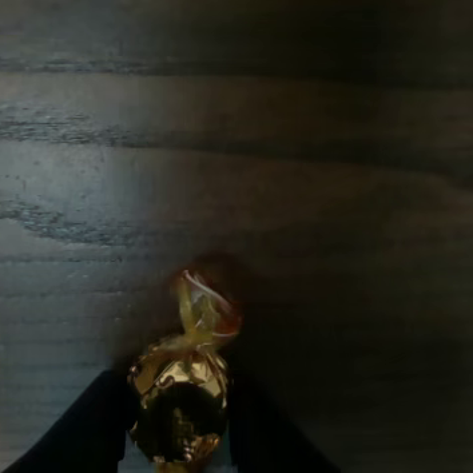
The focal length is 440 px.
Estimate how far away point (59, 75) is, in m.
0.09
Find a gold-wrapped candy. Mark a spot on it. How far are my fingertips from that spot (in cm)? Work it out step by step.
Where the fingertips would meet: at (190, 371), depth: about 9.9 cm
Gold-wrapped candy: at (178, 374), depth: about 8.3 cm
Ahead = object depth - fingertip depth = 8.3 - 9.9 = -1.6 cm
Right of the fingertips: about -0.2 cm
Down from the fingertips: about -0.4 cm
Straight-line distance = sqrt(ahead^2 + right^2 + down^2) = sqrt((-1.6)^2 + (-0.2)^2 + (-0.4)^2) = 1.7 cm
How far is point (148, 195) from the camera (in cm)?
8.9
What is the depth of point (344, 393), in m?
0.10
